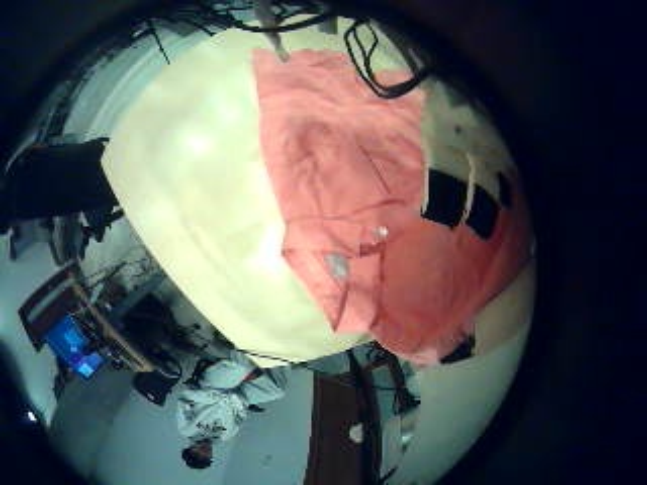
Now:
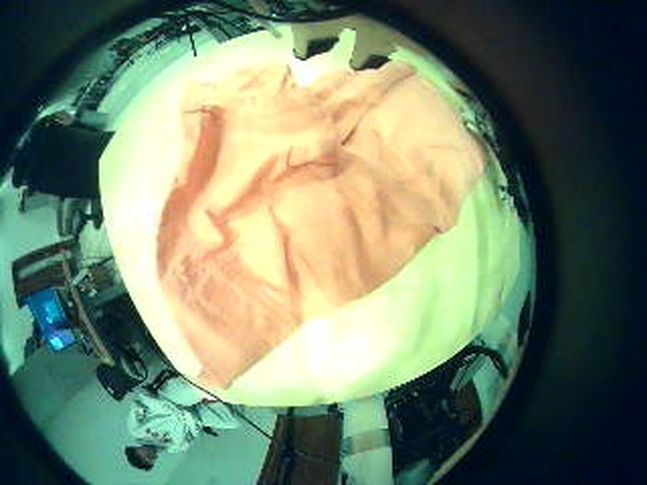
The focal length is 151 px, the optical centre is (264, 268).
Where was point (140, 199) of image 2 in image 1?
[183, 177]
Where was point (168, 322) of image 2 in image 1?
[233, 296]
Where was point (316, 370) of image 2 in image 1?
hidden
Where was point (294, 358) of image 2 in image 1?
hidden
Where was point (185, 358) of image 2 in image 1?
[250, 330]
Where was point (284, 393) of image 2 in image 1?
[348, 333]
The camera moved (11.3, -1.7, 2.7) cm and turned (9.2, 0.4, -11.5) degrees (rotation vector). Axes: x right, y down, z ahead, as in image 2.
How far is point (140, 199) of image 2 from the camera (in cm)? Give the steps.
In image 1: (183, 177)
Lens distortion: too large to triangulate
Depth by eye ≈ 20.2 cm
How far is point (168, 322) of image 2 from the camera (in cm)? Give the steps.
In image 1: (233, 296)
Lens distortion: too large to triangulate
Depth by eye ≈ 26.6 cm
